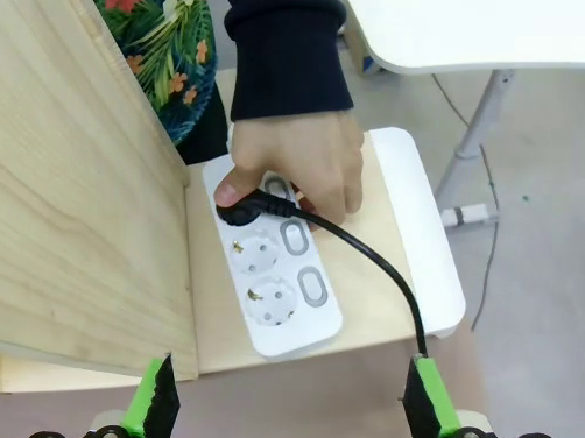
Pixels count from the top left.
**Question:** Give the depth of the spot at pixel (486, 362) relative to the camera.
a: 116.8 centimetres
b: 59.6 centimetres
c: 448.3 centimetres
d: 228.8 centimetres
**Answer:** a

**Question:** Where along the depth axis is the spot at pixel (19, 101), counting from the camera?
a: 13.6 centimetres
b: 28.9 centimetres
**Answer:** a

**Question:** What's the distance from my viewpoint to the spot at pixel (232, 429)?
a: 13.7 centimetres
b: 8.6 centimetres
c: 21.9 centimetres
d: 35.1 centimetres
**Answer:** d

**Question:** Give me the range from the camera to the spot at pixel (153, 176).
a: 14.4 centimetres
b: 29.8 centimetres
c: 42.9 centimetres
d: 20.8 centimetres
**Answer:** b

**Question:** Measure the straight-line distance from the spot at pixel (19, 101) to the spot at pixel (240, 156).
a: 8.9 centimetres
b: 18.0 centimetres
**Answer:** b

